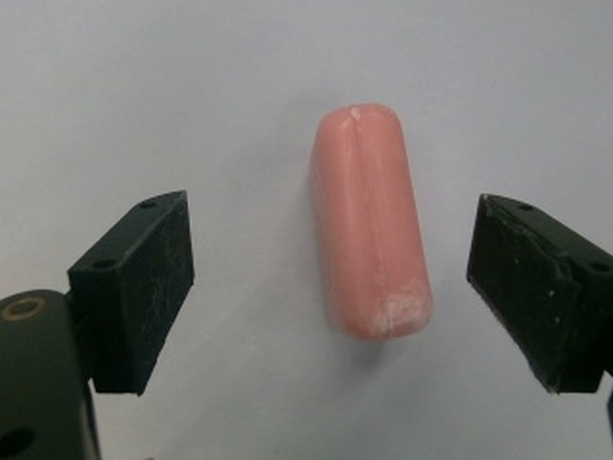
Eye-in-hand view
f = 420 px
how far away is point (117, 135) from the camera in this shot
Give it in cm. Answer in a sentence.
Relative to the camera, point (117, 135) sits at a depth of 18.8 centimeters.
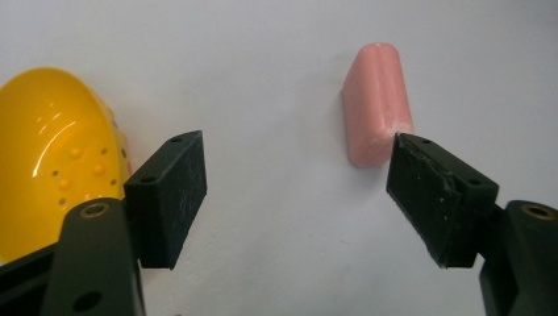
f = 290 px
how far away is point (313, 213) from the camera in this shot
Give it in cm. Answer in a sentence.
Relative to the camera, point (313, 213) sits at a depth of 20.5 centimeters.
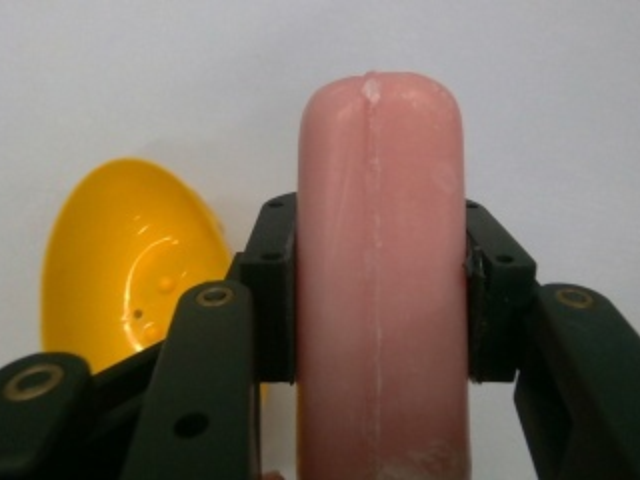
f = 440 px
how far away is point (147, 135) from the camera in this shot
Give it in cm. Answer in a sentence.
Relative to the camera, point (147, 135) sits at a depth of 24.1 centimeters.
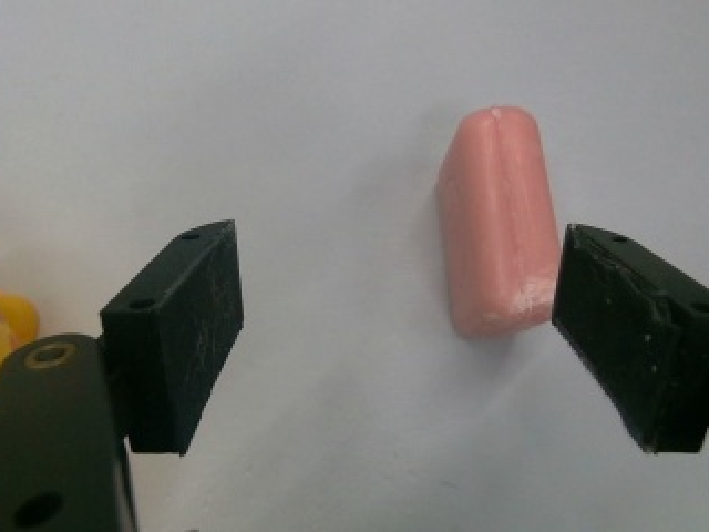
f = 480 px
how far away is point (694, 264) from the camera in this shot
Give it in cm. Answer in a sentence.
Relative to the camera, point (694, 264) sits at a depth of 20.7 centimeters.
